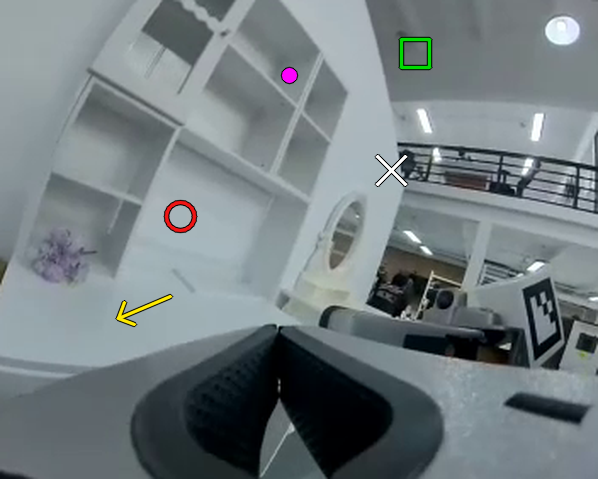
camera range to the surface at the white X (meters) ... 2.5
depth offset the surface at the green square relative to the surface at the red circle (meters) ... 3.4
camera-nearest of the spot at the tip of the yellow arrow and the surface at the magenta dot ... spot at the tip of the yellow arrow
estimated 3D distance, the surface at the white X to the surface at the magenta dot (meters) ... 1.8
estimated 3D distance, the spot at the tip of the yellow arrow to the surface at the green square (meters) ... 6.3
